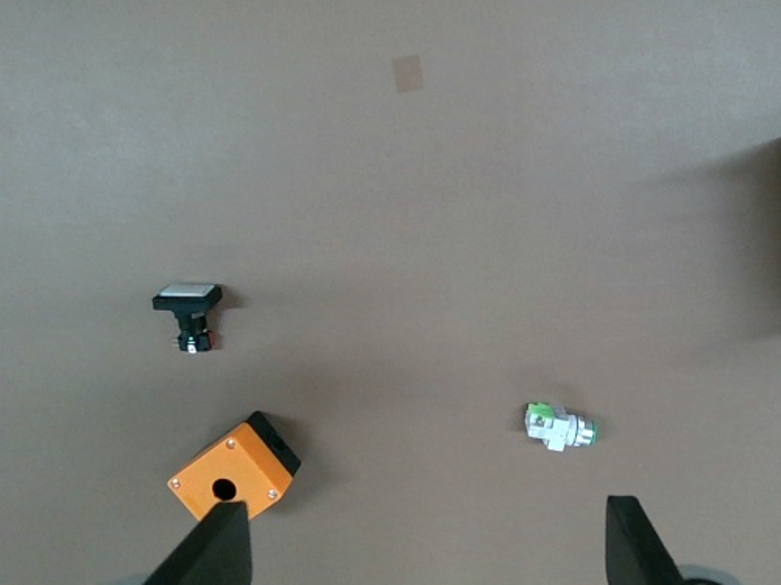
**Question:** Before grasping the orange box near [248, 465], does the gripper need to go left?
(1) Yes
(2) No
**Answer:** 1

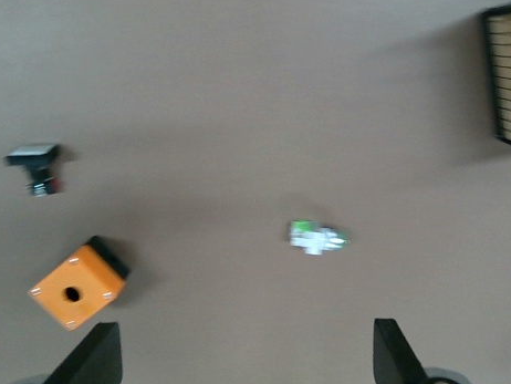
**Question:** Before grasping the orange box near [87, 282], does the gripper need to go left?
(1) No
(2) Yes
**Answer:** 2

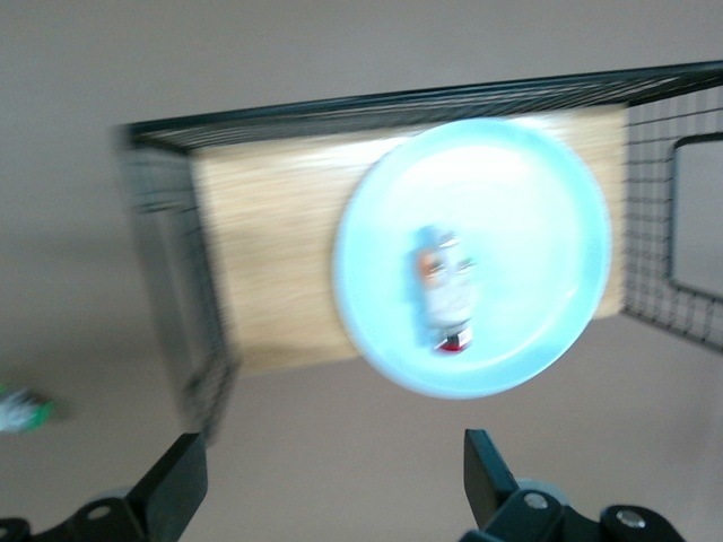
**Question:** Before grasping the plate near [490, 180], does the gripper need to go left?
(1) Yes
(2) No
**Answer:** 2

